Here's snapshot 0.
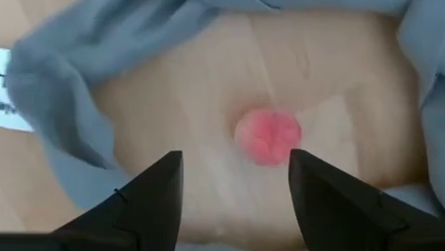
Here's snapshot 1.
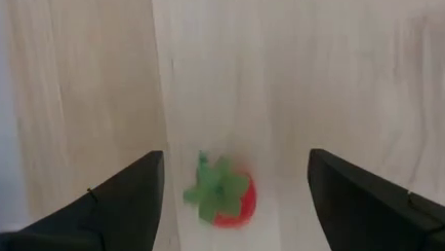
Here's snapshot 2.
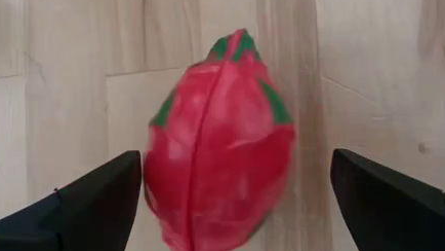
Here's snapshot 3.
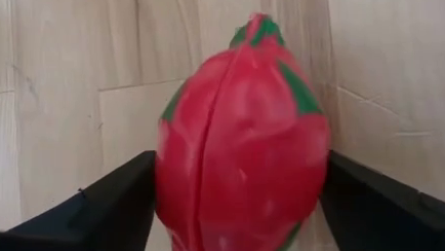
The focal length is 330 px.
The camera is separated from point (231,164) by 0.081 meters.
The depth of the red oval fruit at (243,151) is 0.081 meters.
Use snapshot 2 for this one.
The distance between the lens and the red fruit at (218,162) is 0.086 meters.
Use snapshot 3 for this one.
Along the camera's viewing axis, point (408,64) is 0.107 meters out.
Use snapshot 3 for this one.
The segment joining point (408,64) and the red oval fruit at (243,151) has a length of 0.065 meters.
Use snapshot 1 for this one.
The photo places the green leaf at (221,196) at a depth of 0.156 meters.
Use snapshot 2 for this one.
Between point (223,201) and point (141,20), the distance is 0.094 meters.
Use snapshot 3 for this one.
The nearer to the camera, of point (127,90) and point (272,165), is point (272,165).
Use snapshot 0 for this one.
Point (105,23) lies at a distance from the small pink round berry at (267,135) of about 0.090 meters.
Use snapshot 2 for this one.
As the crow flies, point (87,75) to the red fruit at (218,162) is 0.096 meters.
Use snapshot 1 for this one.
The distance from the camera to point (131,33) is 0.146 meters.
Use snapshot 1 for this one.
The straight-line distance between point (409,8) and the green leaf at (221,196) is 0.118 meters.
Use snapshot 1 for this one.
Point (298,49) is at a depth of 0.148 meters.
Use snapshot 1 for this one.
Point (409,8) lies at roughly 0.146 meters from the camera.
